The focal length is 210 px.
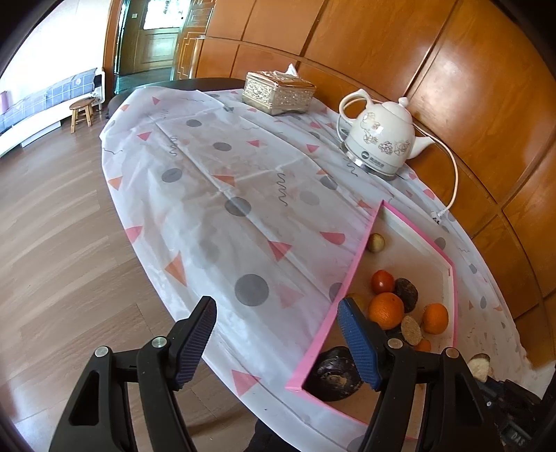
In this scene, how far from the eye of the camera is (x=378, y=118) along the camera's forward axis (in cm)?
35.8

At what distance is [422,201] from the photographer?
1.483 ft

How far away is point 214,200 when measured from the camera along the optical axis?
239 millimetres

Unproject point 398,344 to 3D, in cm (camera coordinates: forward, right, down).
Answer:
(7.0, 5.0, 4.2)

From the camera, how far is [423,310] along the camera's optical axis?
23.5cm

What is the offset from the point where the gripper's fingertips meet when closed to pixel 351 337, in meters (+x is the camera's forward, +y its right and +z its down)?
(-0.040, 0.036, 0.011)

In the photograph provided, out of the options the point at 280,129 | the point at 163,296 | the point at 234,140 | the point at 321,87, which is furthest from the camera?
the point at 321,87

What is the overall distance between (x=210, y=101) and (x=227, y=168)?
0.971 feet

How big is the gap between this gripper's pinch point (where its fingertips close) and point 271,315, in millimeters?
59

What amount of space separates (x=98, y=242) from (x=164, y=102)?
0.648 metres

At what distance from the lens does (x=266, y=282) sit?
198 millimetres

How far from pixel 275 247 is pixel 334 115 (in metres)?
0.552

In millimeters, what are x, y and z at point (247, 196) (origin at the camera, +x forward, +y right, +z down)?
(260, -35, -56)

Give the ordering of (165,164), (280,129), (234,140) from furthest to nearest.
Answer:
(280,129) > (234,140) > (165,164)

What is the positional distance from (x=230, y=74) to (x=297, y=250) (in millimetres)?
1009

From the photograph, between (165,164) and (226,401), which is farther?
(226,401)

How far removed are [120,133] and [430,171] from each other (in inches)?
28.36

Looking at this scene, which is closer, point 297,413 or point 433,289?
point 297,413

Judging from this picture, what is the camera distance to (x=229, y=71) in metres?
0.773

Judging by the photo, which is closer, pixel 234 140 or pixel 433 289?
pixel 433 289

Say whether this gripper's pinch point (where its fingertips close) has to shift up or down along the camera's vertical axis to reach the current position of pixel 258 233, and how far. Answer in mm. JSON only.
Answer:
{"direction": "up", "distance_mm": 43}

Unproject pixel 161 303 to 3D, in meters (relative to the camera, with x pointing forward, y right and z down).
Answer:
(0.637, -0.393, 0.212)

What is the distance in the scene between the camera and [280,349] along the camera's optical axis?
0.550 ft

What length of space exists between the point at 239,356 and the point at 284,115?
21.30 inches

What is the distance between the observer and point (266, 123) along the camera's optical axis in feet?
1.362

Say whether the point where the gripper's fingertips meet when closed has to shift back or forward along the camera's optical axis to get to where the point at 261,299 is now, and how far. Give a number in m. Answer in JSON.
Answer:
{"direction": "forward", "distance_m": 0.057}

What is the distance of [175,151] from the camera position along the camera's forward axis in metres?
0.275
